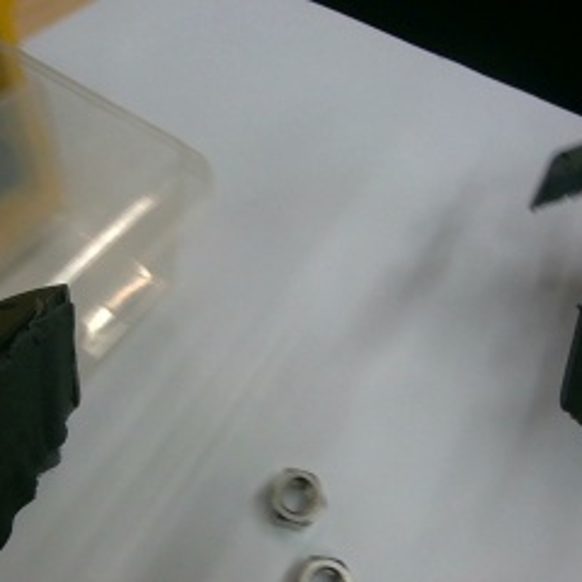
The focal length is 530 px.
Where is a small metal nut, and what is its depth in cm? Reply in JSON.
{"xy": [299, 495], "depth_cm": 21.8}
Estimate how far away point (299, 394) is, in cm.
24.7
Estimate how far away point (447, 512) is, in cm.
22.6
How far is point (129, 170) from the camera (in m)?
0.21
